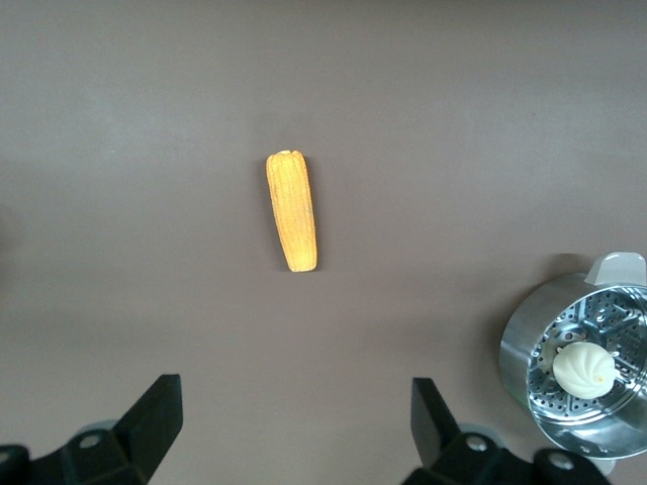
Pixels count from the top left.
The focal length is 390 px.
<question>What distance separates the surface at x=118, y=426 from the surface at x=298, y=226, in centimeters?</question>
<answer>A string stretched from the surface at x=118, y=426 to the surface at x=298, y=226 would measure 38.3cm.</answer>
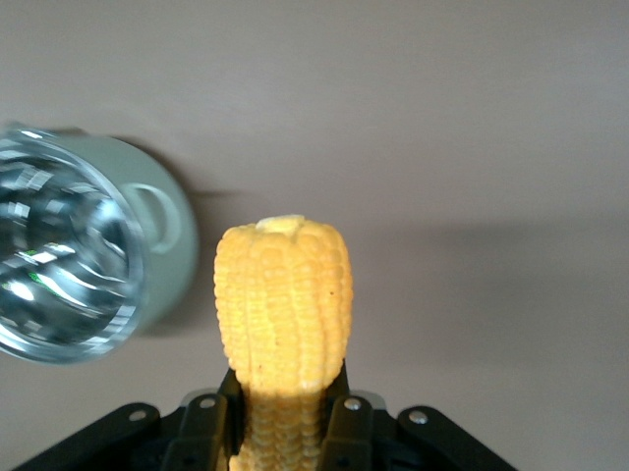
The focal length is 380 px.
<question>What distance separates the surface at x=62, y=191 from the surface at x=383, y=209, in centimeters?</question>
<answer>A string stretched from the surface at x=62, y=191 to the surface at x=383, y=209 would measure 38.2cm.</answer>
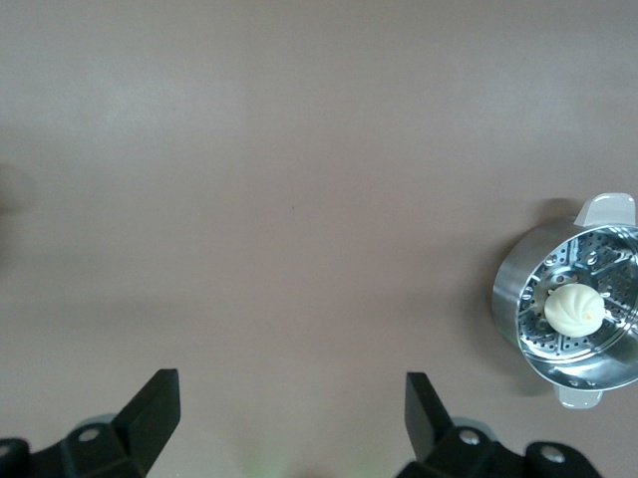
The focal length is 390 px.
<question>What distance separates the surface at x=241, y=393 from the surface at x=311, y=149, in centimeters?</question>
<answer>A string stretched from the surface at x=241, y=393 to the surface at x=311, y=149 would measure 40.2cm.</answer>
